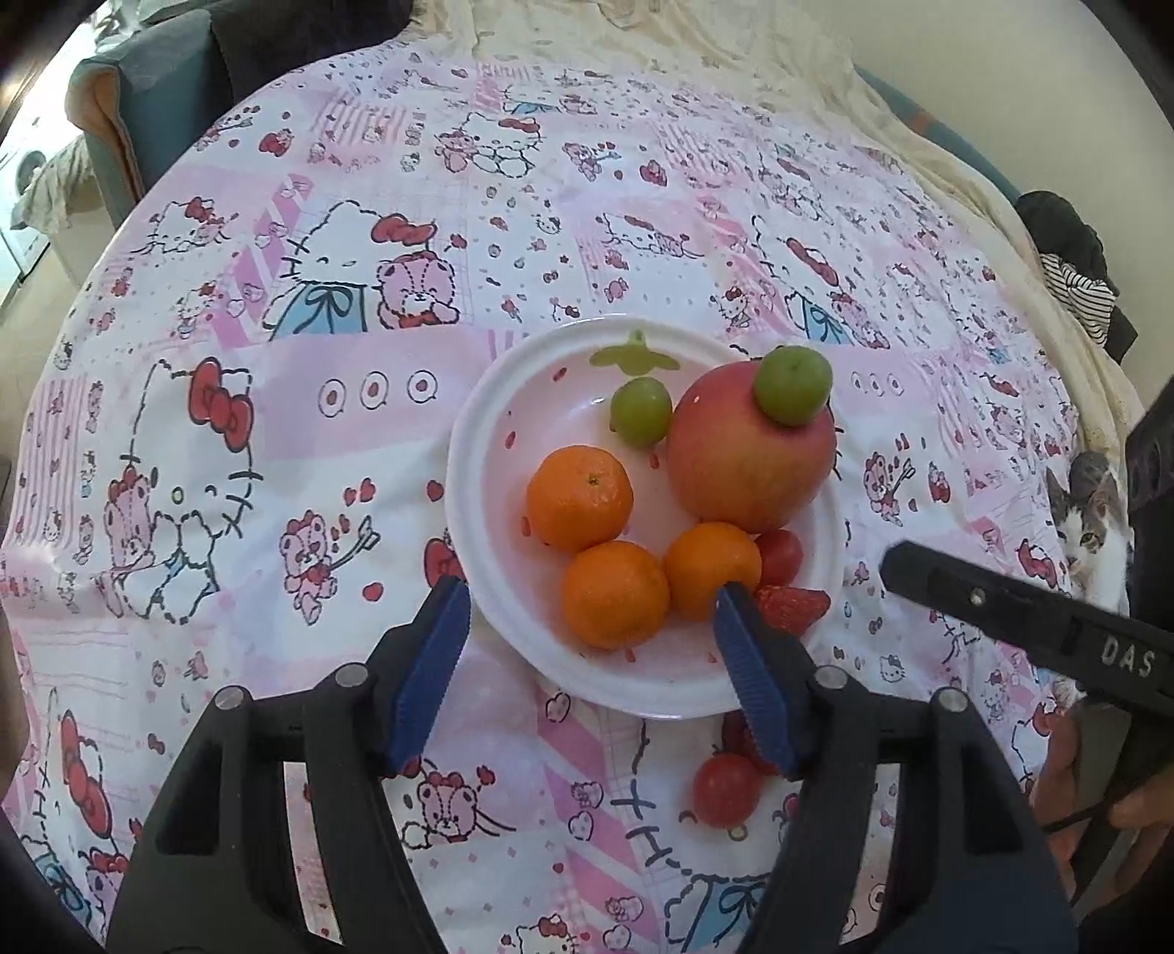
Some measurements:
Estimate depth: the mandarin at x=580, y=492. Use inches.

Maybe 6.7 in.

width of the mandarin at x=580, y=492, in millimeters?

Just about 43 mm.

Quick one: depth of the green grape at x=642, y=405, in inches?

About 8.4 in.

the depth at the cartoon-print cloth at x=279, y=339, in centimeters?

17.6 cm, roughly.

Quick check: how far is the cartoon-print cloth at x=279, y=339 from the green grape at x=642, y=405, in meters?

Roughly 0.183 m in a straight line.

